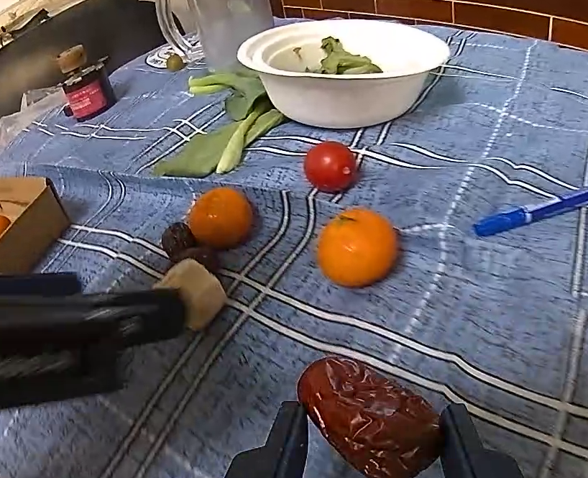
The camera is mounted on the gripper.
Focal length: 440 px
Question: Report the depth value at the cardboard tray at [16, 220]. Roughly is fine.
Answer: 0.26 metres

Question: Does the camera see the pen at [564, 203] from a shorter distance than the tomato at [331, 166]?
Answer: yes

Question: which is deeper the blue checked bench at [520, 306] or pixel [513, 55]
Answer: pixel [513, 55]

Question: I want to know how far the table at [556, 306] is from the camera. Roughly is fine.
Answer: 0.16 metres

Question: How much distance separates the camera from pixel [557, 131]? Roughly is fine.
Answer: 0.26 metres

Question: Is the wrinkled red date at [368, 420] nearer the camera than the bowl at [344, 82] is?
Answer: yes

